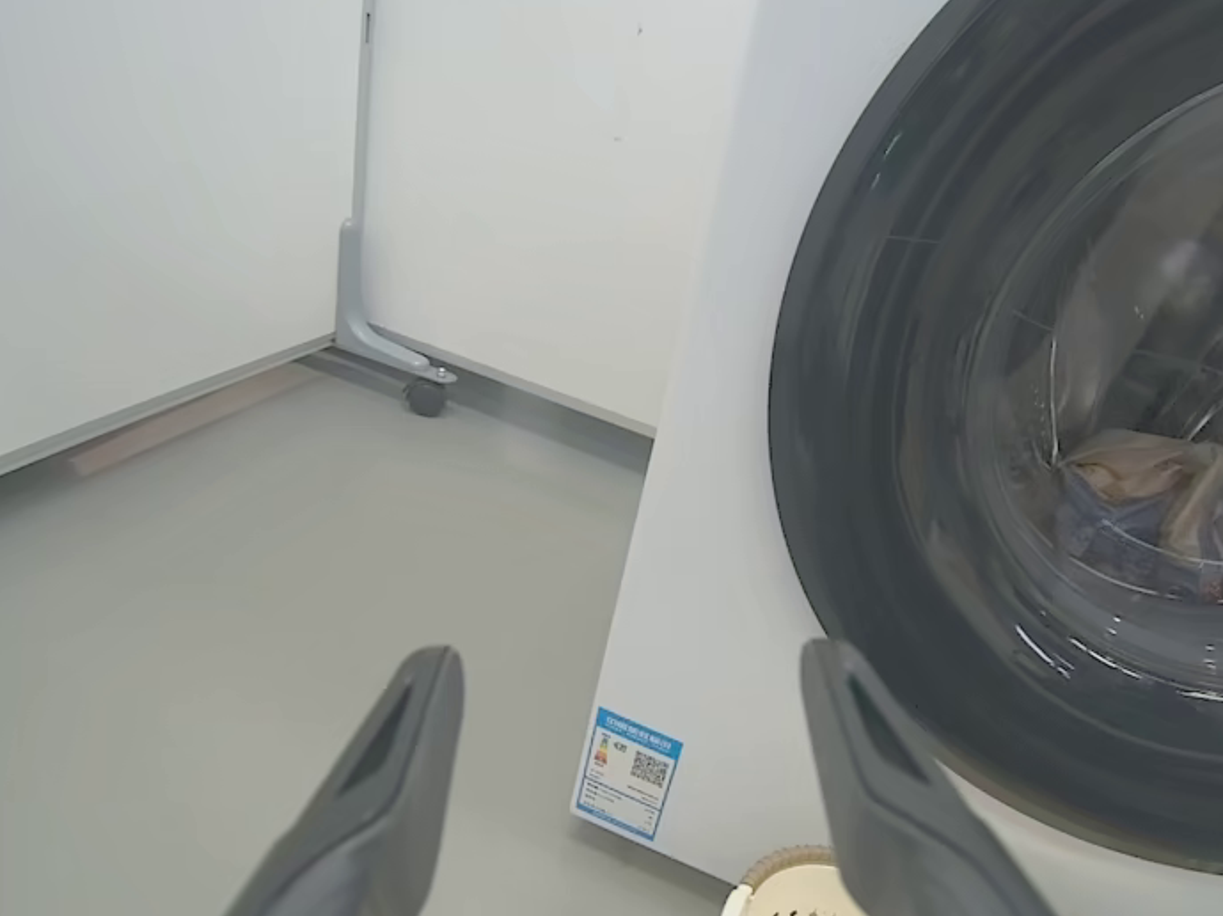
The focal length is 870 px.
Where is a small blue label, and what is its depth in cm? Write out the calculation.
Pixel: (634, 751)
Endpoints: (587, 761), (670, 788)
Apparent size = √((670 - 587)² + (788 - 761)²) = 87 px
Real size ≈ 5.8 cm
Depth = focal length · real size / apparent size = 870 · 5.8 / 87 = 58.0 cm
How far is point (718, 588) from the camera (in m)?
0.491
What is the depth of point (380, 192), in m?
1.027
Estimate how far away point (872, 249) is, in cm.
36.1
